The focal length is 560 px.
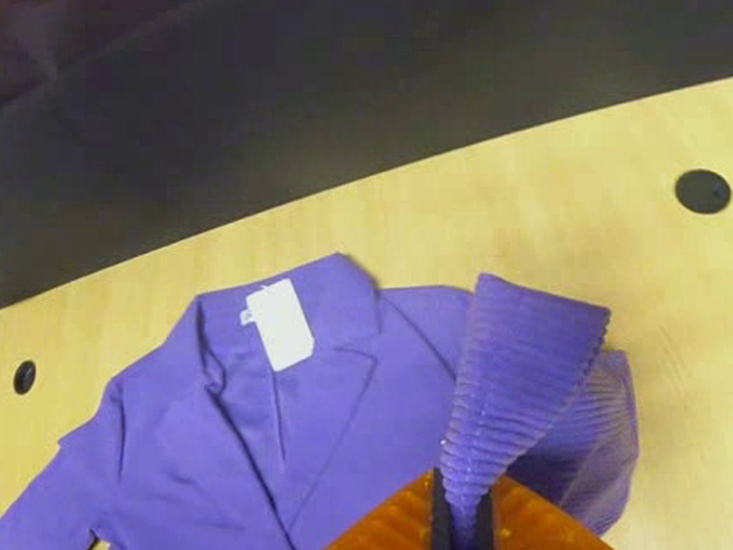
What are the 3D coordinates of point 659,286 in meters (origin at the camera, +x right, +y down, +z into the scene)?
(0.235, 0.013, 0.399)

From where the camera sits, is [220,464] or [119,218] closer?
[220,464]

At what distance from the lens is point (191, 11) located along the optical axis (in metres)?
0.300

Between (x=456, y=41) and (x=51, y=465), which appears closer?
(x=456, y=41)

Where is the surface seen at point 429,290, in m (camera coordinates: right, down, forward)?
(0.054, 0.015, 0.470)

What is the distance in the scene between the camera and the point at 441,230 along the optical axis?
51.0 centimetres

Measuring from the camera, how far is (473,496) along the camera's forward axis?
0.129 metres

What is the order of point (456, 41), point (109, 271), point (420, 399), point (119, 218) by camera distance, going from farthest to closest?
1. point (109, 271)
2. point (119, 218)
3. point (420, 399)
4. point (456, 41)

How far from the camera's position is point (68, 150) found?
411mm

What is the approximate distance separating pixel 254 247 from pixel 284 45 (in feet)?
0.942

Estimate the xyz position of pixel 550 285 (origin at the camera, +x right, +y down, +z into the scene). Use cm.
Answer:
(15.2, 1.0, 43.7)

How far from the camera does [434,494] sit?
0.131 meters

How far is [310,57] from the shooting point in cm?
36.7

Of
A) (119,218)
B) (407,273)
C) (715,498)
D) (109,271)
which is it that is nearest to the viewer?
(715,498)

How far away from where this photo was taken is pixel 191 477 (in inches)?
17.41

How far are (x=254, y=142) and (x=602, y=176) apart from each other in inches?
12.77

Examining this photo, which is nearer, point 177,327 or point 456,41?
point 456,41

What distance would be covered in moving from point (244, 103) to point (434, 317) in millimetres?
252

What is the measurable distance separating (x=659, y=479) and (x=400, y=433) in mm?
198

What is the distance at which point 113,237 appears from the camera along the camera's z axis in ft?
1.921

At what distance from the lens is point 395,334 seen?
1.508 feet

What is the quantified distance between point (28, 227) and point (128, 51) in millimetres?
311

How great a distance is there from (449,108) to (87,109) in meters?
0.309
